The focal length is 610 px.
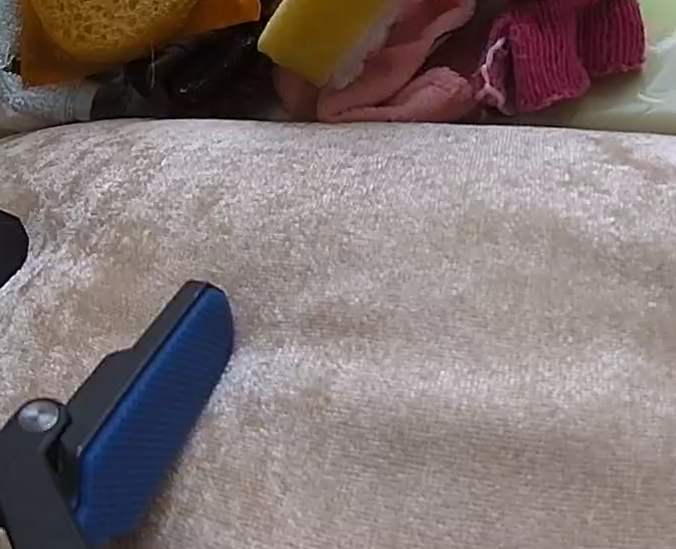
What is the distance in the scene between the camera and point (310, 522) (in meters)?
0.097

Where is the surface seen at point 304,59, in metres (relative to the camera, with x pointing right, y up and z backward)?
(-0.011, 0.060, -0.165)

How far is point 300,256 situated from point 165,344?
41mm

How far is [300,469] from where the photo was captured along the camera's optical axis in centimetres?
10.4

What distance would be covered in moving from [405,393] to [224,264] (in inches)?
2.00

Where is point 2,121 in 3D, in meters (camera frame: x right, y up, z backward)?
(-0.187, 0.067, -0.292)

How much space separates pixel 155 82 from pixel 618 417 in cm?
17.1

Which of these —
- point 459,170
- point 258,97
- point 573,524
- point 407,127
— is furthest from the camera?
point 258,97

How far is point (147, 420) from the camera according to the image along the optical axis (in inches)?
3.59

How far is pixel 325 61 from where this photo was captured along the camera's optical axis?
6.45 inches

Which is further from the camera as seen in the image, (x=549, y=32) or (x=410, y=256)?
(x=549, y=32)

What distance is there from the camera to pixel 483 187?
0.131 metres

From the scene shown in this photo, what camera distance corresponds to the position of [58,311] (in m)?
0.138

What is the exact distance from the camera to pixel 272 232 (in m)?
0.137

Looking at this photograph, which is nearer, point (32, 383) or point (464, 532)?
point (464, 532)

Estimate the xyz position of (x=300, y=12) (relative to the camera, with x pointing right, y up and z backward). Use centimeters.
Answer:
(-1.2, 6.9, -15.4)

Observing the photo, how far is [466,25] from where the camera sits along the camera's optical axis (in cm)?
17.6

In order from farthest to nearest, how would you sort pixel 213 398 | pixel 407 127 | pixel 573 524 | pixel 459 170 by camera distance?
1. pixel 407 127
2. pixel 459 170
3. pixel 213 398
4. pixel 573 524

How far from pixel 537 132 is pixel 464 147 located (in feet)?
0.069

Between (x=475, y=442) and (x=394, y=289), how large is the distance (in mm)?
35

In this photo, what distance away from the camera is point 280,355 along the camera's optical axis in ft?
0.392

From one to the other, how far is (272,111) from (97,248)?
9.2cm

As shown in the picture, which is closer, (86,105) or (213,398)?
(213,398)
